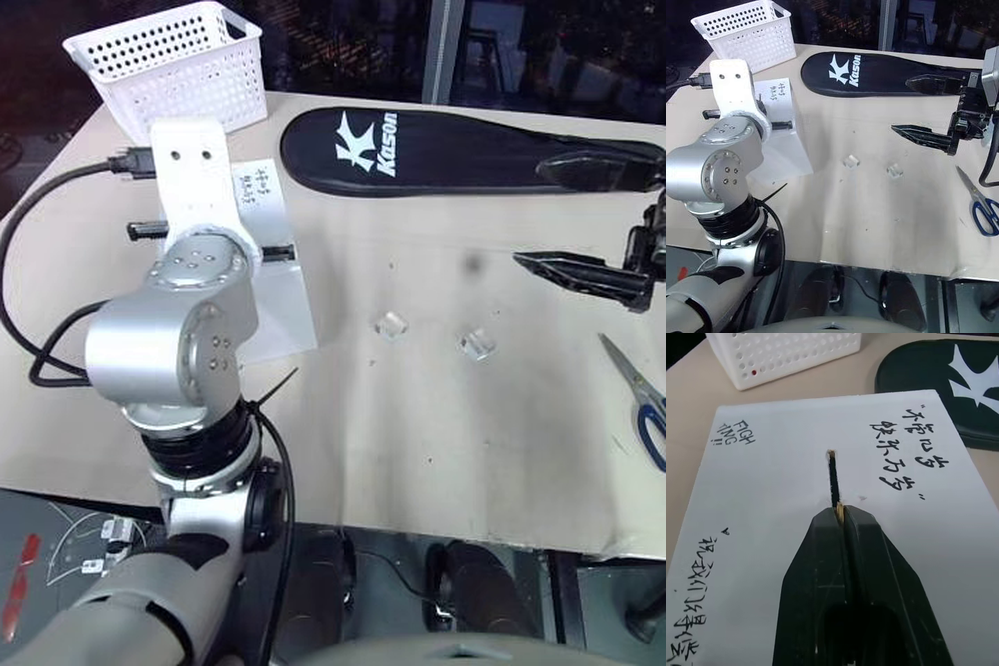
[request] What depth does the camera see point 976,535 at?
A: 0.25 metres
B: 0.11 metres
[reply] B
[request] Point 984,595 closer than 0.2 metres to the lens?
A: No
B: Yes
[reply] B
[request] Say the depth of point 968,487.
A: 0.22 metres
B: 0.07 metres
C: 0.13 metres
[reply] C
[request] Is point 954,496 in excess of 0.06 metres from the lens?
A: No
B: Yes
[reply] B
